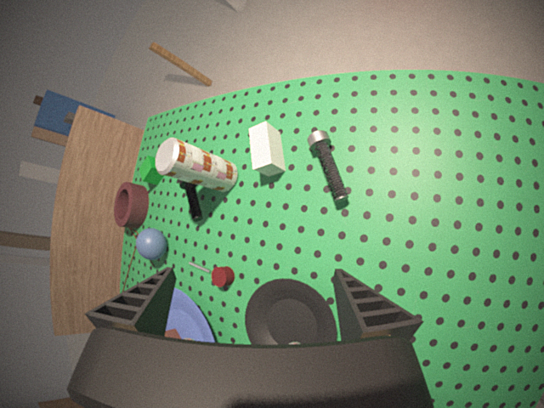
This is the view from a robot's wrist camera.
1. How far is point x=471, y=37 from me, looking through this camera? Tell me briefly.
70.2 cm or so.
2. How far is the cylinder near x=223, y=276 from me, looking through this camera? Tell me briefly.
36.4 cm or so.
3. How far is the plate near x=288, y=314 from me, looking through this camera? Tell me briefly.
31.9 cm or so.
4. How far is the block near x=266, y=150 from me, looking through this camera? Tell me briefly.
33.3 cm or so.
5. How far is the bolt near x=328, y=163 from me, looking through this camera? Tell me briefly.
30.2 cm or so.
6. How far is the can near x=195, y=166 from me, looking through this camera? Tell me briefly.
32.3 cm or so.
